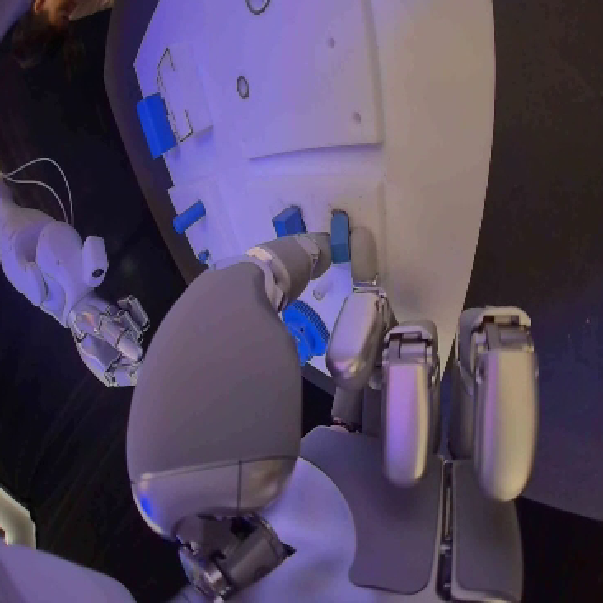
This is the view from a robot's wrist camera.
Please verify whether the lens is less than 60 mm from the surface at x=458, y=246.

nope

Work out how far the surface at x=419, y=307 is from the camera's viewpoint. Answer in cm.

about 13.1 cm

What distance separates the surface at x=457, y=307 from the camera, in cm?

about 11.1 cm

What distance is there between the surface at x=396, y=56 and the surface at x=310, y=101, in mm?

about 47 mm

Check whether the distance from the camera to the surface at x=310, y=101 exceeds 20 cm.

nope

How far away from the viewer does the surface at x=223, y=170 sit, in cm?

about 19.3 cm

